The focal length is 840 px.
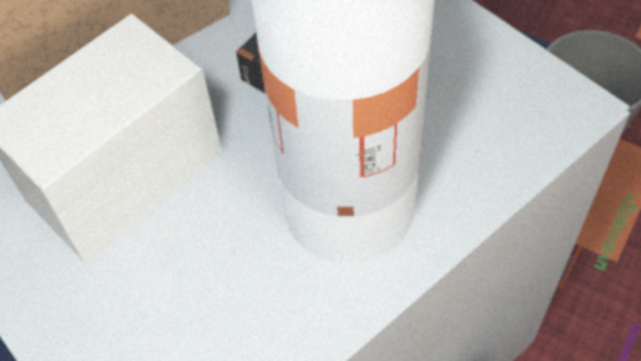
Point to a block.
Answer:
(105, 135)

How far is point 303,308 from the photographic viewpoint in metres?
0.359

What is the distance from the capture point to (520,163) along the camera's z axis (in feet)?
1.296

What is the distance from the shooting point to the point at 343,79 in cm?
26.5

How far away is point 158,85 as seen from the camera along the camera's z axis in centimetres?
34.8

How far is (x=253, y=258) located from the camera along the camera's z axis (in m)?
0.373
